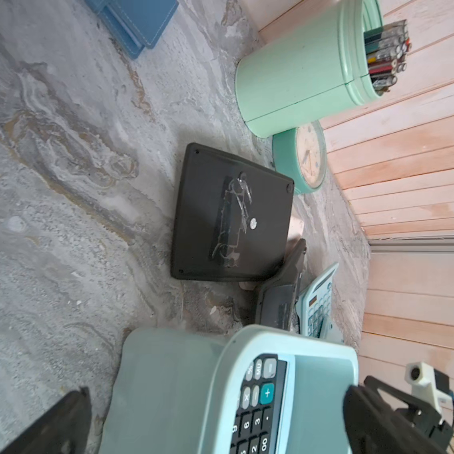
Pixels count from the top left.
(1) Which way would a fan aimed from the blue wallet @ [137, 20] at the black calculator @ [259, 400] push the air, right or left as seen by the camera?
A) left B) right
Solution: B)
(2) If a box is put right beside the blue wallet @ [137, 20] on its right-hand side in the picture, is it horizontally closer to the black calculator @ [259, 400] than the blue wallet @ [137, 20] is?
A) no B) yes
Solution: B)
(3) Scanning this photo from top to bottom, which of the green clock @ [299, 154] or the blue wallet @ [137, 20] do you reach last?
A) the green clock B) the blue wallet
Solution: A)
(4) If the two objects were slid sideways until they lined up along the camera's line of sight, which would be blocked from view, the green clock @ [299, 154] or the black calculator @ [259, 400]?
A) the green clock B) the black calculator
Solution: A)
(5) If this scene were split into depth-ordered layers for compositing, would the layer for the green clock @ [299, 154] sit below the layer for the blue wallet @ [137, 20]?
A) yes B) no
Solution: A)
